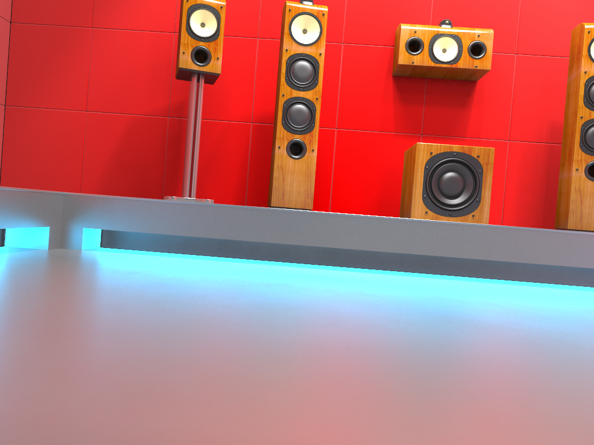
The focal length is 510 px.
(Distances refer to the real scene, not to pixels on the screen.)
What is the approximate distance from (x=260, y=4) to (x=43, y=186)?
1.69 meters

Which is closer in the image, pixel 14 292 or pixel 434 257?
pixel 14 292

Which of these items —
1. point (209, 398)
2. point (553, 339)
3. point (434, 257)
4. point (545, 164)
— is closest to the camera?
point (209, 398)

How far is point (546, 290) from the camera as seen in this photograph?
6.99ft

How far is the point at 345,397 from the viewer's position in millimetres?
679

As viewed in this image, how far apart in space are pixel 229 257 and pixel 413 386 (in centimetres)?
179

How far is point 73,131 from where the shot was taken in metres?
3.09

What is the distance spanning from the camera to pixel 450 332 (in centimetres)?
114

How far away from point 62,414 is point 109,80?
2.86 metres

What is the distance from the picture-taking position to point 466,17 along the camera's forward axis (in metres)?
2.98

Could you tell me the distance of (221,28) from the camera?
2.52 m

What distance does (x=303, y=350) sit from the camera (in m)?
0.90

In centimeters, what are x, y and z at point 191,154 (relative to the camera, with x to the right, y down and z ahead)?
(-52, -33, 254)

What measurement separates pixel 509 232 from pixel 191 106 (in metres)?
1.59

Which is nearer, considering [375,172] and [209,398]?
[209,398]

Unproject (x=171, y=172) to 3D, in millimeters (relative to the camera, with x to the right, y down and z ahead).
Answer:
(-745, -299, 3065)

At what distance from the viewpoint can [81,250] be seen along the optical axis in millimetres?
2288

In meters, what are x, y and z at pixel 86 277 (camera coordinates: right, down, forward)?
(-0.62, 0.16, 1.52)

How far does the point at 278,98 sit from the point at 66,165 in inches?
56.5

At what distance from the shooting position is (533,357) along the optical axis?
3.18 ft

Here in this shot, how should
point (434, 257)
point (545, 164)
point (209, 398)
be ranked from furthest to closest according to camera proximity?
point (545, 164), point (434, 257), point (209, 398)

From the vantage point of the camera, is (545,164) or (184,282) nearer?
(184,282)

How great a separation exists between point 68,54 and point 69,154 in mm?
604
